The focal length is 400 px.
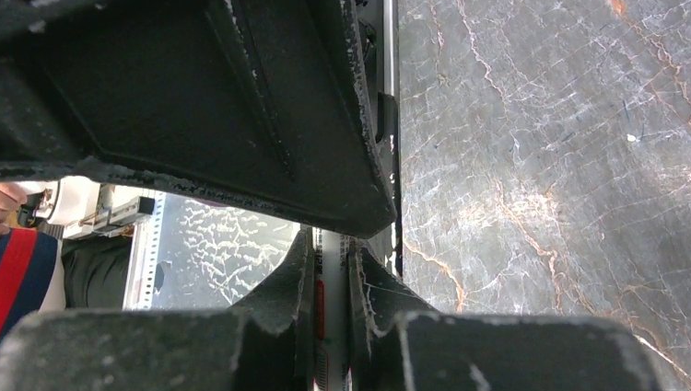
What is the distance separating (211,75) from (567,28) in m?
0.270

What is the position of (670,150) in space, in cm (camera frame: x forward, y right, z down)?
(21.6, 17.6, -2.4)

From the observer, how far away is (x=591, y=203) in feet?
0.776

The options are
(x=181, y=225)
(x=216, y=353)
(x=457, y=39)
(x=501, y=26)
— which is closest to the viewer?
(x=216, y=353)

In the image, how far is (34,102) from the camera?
0.061 meters

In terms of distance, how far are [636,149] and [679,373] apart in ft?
0.386

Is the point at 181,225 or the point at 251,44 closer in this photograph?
the point at 251,44

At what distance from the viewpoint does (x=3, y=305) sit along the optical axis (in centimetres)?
78.3

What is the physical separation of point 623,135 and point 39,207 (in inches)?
38.91

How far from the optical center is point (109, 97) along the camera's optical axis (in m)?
0.070

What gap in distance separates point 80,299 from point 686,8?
100.3 centimetres

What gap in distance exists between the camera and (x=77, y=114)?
6.8 centimetres

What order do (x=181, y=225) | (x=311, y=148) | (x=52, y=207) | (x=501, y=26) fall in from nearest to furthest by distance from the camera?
1. (x=311, y=148)
2. (x=501, y=26)
3. (x=181, y=225)
4. (x=52, y=207)

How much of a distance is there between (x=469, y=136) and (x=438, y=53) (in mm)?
84

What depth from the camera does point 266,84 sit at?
0.084 m

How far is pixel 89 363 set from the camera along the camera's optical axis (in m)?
0.031

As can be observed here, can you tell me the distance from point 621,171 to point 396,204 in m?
0.159

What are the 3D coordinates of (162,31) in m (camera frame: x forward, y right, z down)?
(0.071, -0.033, -0.030)

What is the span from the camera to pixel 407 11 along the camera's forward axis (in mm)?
368

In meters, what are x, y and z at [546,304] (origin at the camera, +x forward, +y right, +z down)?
(0.242, 0.122, 0.066)

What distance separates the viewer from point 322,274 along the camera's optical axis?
0.100m

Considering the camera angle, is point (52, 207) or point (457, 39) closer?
point (457, 39)
